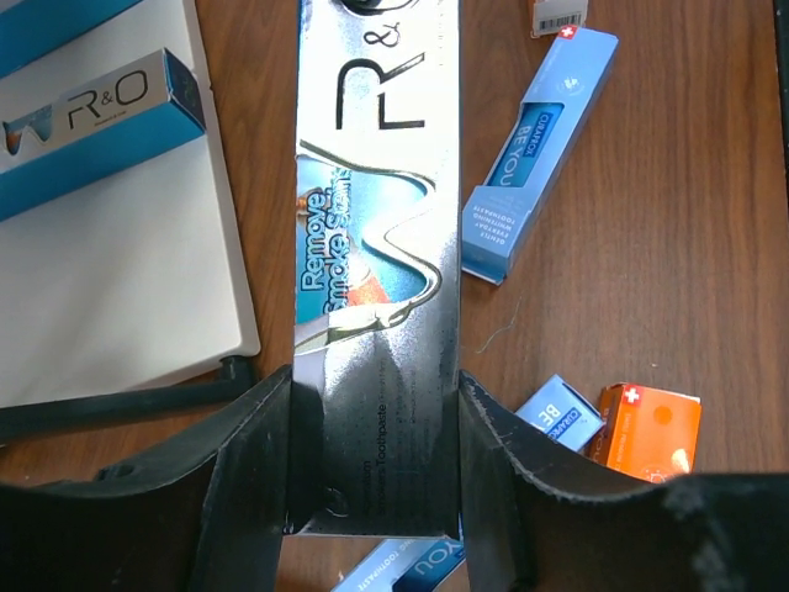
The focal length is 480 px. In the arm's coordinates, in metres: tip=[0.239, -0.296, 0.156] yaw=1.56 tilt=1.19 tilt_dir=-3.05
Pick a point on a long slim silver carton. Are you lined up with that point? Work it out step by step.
Long slim silver carton: at (374, 400)
Where the gripper would land if it went straight down: (375, 379)
Gap right in the picture ~ 0.006 m
Gap up in the picture ~ -0.009 m
Picture right, in the arm's axes = (cos(yaw), sin(yaw)) = (cos(1.56), sin(1.56)) = (0.011, 1.000)
Picture up, in the arm's axes = (-sin(yaw), cos(yaw)) = (-1.000, 0.011)
Move = gap right * picture right + gap up * picture up = 0.006 * (0.011, 1.000) + (-0.009) * (-1.000, 0.011) = (0.009, 0.006) m
Goal = tip + move = (0.239, -0.296) + (0.009, 0.006) = (0.248, -0.290) m
Length of the move = sqrt(0.009**2 + 0.006**2) = 0.011 m
Lined up (within 0.02 m)? 0.011 < 0.02, so yes
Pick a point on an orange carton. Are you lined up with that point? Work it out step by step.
Orange carton: at (645, 443)
Where the gripper would land if it went straight down: (375, 379)
Gap right in the picture ~ 0.097 m
Gap up in the picture ~ -0.016 m
Picture right, in the arm's axes = (cos(yaw), sin(yaw)) = (cos(1.56), sin(1.56)) = (0.011, 1.000)
Picture up, in the arm's axes = (-sin(yaw), cos(yaw)) = (-1.000, 0.011)
Move = gap right * picture right + gap up * picture up = 0.097 * (0.011, 1.000) + (-0.016) * (-1.000, 0.011) = (0.017, 0.097) m
Goal = tip + move = (0.239, -0.296) + (0.017, 0.097) = (0.256, -0.199) m
Length of the move = sqrt(0.017**2 + 0.097**2) = 0.098 m
Lined up (within 0.02 m)? 0.098 >= 0.02, so no
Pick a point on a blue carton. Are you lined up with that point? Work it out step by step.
Blue carton: at (502, 209)
Where the gripper would land if it went straight down: (375, 379)
Gap right in the picture ~ 0.042 m
Gap up in the picture ~ 0.112 m
Picture right, in the arm's axes = (cos(yaw), sin(yaw)) = (cos(1.56), sin(1.56)) = (0.011, 1.000)
Picture up, in the arm's axes = (-sin(yaw), cos(yaw)) = (-1.000, 0.011)
Move = gap right * picture right + gap up * picture up = 0.042 * (0.011, 1.000) + 0.112 * (-1.000, 0.011) = (-0.112, 0.043) m
Goal = tip + move = (0.239, -0.296) + (-0.112, 0.043) = (0.127, -0.253) m
Length of the move = sqrt((-0.112)**2 + 0.043**2) = 0.120 m
Lined up (within 0.02 m)? 0.120 >= 0.02, so no
